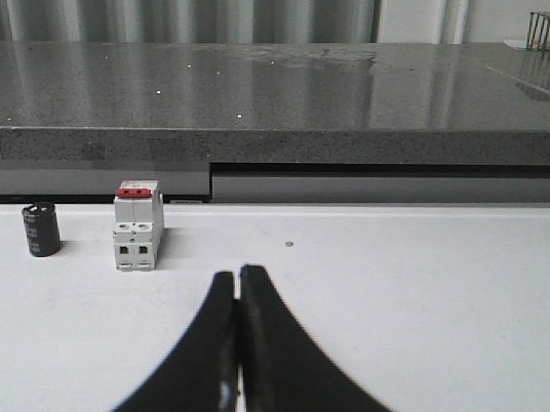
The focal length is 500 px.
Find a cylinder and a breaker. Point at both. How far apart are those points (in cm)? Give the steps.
Cylinder: at (41, 229), depth ≈ 48.1 cm
Breaker: at (136, 224), depth ≈ 46.3 cm
Offset in the image plane ≈ 9.3 cm
Depth offset = 48.1 − 46.3 = 1.8 cm
Straight-line distance = √(offset in the image plane² + depth offset²) = √(9.3² + 1.8²) = 9.5 cm
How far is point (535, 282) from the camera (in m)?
0.45
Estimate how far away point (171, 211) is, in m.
0.58
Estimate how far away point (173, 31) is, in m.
1.10
